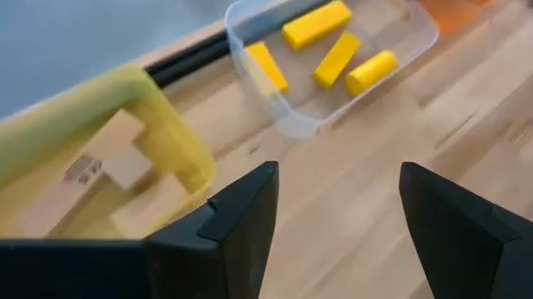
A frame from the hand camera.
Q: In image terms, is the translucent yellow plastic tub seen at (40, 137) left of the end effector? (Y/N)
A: Y.
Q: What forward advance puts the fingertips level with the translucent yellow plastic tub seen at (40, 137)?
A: 150 mm.
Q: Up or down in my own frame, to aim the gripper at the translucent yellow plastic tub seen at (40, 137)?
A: Down.
